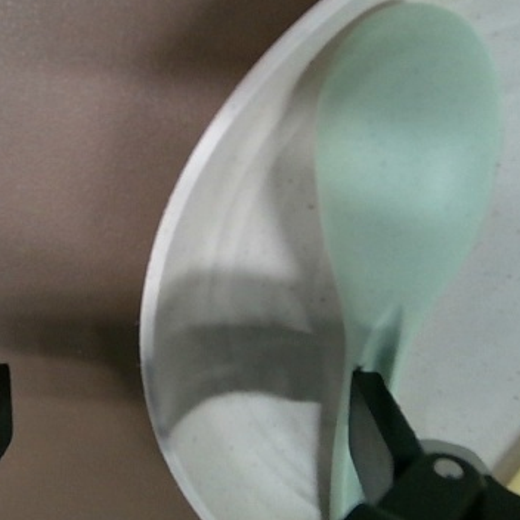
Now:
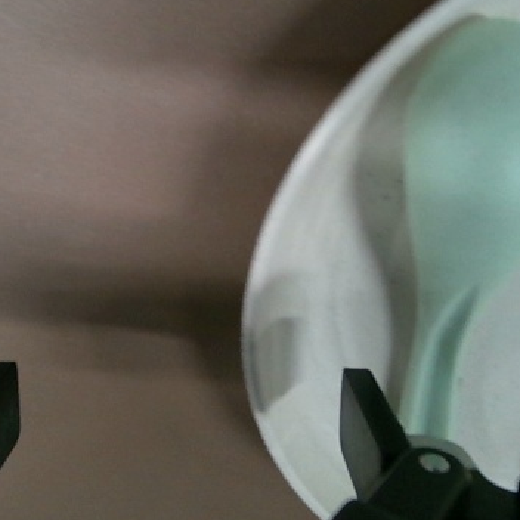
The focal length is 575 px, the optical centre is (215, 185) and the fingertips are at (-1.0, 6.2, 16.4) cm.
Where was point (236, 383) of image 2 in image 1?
[145, 413]
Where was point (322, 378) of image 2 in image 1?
[246, 406]
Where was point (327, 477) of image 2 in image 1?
[251, 514]
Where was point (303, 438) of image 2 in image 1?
[223, 470]
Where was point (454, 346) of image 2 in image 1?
[388, 371]
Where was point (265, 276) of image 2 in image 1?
[163, 295]
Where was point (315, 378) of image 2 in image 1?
[237, 406]
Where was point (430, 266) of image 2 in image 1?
[351, 284]
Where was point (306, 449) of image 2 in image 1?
[226, 483]
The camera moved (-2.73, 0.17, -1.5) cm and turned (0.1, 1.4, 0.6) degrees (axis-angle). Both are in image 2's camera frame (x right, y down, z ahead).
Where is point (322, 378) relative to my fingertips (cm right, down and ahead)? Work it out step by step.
Match in image 1: (246, 406)
Lens distortion: small
Corrected for the turn = (246, 406) rotated by (-0.1, -1.4, -0.6) degrees = (234, 407)
Shift in x = 234 - 322 = -88 px
Pixels from centre = 234 - 215 = 19 px
Depth = (focal length · move right - pixels from centre · move ahead) / shift = (575 · (-2.73) - 19 · (-1.5)) / (-88) = (-1569.75 - (-28.5)) / (-88) = -1541.25 / (-88) = 17.5 cm
Right of the camera = (x - centre x) · depth / focal length = (322 - 215) · 17.5 / 575 = 3.3 cm
Down from the camera = (y - centre y) · depth / focal length = (378 - 185) · 17.5 / 575 = 5.9 cm
Offset = (right, down, depth) - fingertips = (3.3, 5.9, 17.5) - (-1.0, 6.2, 16.4) = (4.3, -0.3, 1.1) cm
Between the fingers? maybe
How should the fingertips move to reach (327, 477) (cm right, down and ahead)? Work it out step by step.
Match in image 1: (251, 514)
Lens distortion: small
Corrected for the turn = (251, 514) rotated by (-0.1, -1.4, -0.6) degrees = (240, 515)
Shift in x = 240 - 327 = -87 px
Pixels from centre = 240 - 215 = 25 px
Depth = (focal length · move right - pixels from centre · move ahead) / shift = (575 · (-2.73) - 25 · (-1.5)) / (-87) = (-1569.75 - (-37.5)) / (-87) = -1532.25 / (-87) = 17.6 cm
Right of the camera ≈ 3.4 cm
Down from the camera ≈ 9.1 cm
Offset = (right, down, depth) - fingertips = (3.4, 9.1, 17.6) - (-1.0, 6.2, 16.4) = (4.4, 2.9, 1.2) cm
Between the fingers? no
